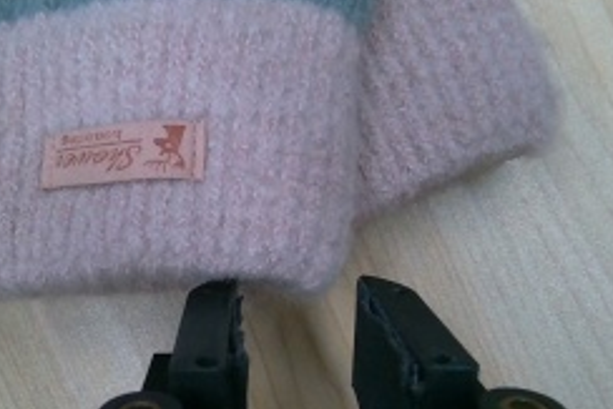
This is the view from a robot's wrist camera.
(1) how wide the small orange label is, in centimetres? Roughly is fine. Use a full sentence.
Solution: The span of the small orange label from edge to edge is 1 cm.
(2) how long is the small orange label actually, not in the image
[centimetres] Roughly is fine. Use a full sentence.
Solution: Tip to tip, the small orange label measures about 3 cm.
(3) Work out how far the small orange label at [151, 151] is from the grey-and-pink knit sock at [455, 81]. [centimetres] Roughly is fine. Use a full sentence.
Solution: The 3D distance between the small orange label at [151, 151] and the grey-and-pink knit sock at [455, 81] comes to 7 cm.
